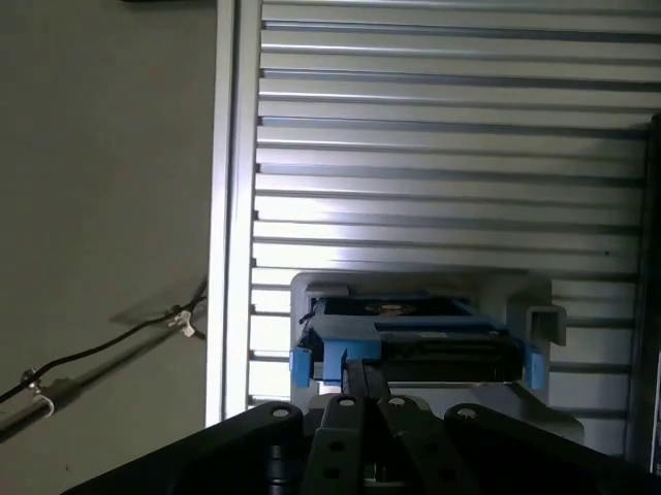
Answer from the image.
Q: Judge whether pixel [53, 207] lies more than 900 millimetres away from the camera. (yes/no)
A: yes
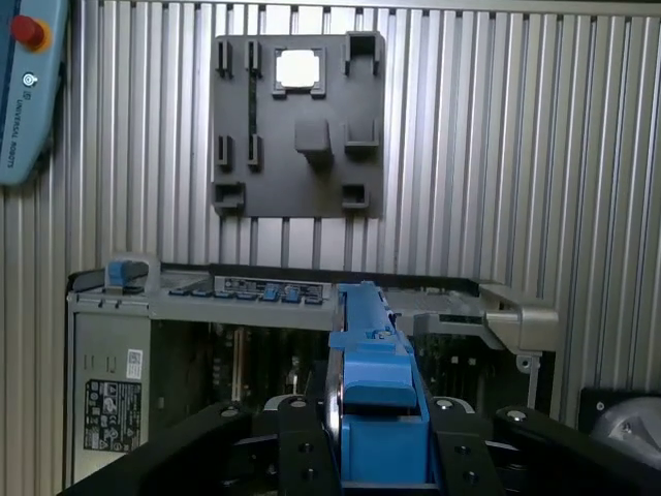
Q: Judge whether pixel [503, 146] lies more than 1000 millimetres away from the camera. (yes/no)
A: no
